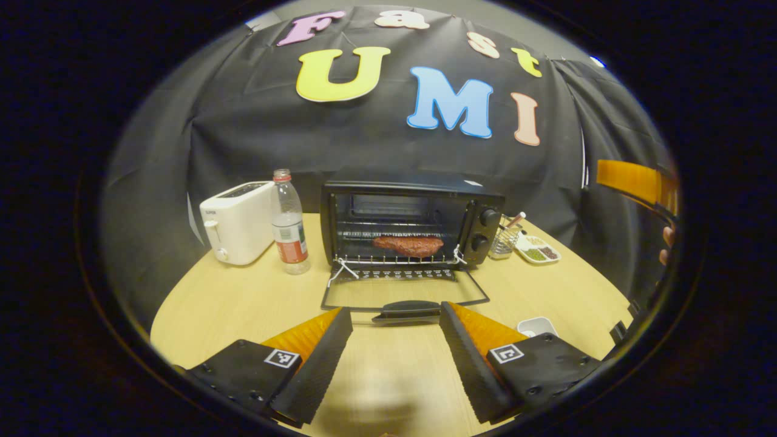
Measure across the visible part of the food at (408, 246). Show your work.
Actual size: about 13.8 cm
Endpoints: (374, 245), (440, 247)
Size in the image = sqrt((440 - 374)^2 + (247 - 245)^2) = 66 px
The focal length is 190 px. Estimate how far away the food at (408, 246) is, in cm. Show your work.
Depth = focal length * actual size / size in the image = 190 * 13.8 / 66 = 39.7 cm
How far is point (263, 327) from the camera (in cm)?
23.1
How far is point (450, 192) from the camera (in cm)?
33.4
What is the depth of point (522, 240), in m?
0.52
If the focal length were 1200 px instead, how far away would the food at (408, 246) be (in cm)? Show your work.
Depth = focal length * actual size / size in the image = 1200 * 13.8 / 66 = 250.9 cm
